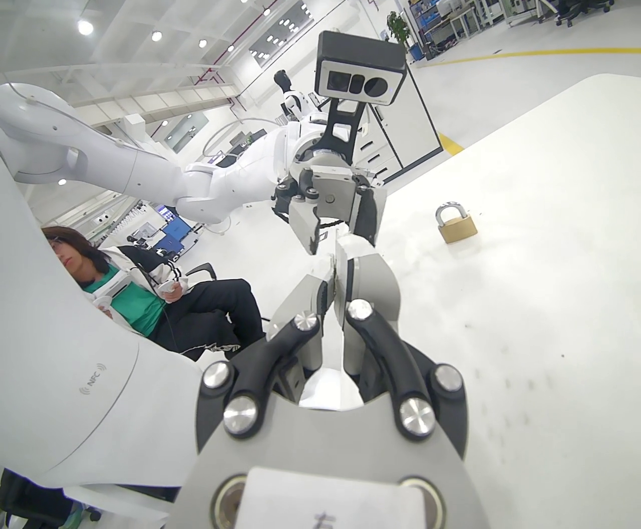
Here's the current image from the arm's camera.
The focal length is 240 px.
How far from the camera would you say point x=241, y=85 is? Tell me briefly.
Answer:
Looks like 521.9 centimetres.
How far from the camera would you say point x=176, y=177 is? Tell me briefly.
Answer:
Looks like 44.2 centimetres.
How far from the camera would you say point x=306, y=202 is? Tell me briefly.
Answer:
Looks like 18.5 centimetres.
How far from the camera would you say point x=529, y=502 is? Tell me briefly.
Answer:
Looks like 13.7 centimetres.
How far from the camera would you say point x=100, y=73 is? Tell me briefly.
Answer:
Looks like 321.2 centimetres.
